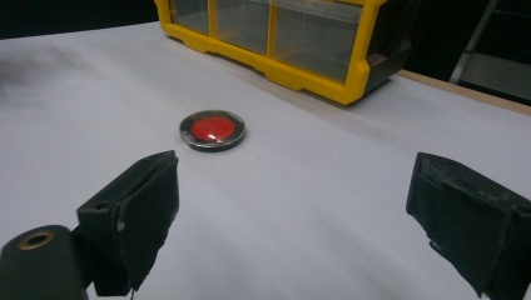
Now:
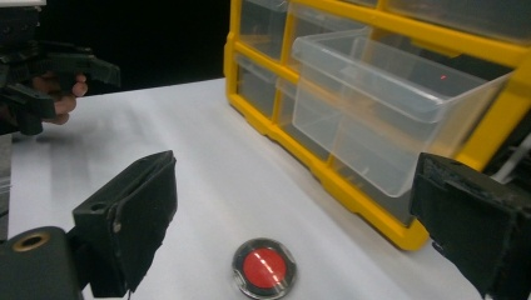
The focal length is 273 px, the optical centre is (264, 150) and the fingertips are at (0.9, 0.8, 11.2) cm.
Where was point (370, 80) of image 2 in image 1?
out of view
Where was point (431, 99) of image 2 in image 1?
out of view
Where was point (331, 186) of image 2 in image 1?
[274, 73]
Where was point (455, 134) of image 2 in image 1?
out of view
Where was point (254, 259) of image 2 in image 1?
[202, 123]
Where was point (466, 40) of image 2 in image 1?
out of view
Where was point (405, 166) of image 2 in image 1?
out of view
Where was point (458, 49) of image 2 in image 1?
out of view
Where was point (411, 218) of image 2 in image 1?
[346, 73]
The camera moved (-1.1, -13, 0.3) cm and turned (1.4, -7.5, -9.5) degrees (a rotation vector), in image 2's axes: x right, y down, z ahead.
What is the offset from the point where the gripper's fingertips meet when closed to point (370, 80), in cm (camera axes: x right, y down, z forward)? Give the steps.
In image 1: out of view, so can't triangulate
Estimated depth ≈ 16.7 cm
Right of the camera = (x − centre x) × depth / focal length = (370 − 264) × 16.7 / 273 = 6.5 cm
Down from the camera = (y − centre y) × depth / focal length = (80 − 150) × 16.7 / 273 = -4.3 cm
Offset = (right, down, depth) − fingertips = (6.5, -4.3, 16.7) − (0.9, 0.8, 11.2) = (5.6, -5.1, 5.5) cm
Between the fingers? no
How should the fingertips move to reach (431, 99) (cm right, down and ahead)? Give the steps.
In image 1: out of view, so can't triangulate
Estimated depth ≈ 14.2 cm
Right of the camera = (x − centre x) × depth / focal length = (431 − 264) × 14.2 / 273 = 8.7 cm
Down from the camera = (y − centre y) × depth / focal length = (99 − 150) × 14.2 / 273 = -2.7 cm
Offset = (right, down, depth) − fingertips = (8.7, -2.7, 14.2) − (0.9, 0.8, 11.2) = (7.8, -3.5, 3.0) cm
Between the fingers? no
